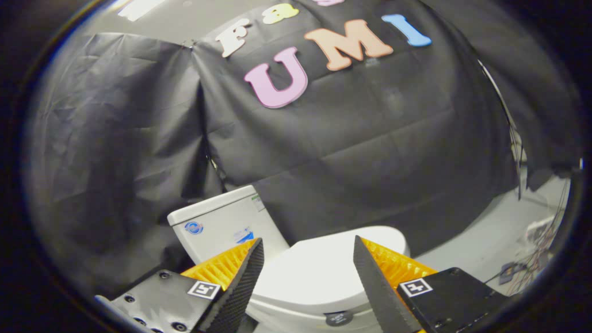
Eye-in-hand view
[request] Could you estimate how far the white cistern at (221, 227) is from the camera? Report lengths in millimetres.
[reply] 505 millimetres.
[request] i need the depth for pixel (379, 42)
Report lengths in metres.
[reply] 0.608 metres.
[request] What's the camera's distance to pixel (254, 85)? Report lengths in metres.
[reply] 0.843 metres.
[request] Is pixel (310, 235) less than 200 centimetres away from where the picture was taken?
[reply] Yep.
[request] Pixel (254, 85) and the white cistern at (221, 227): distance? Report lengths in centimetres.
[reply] 74.3 centimetres.
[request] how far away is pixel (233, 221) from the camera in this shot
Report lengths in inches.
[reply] 21.6 inches.
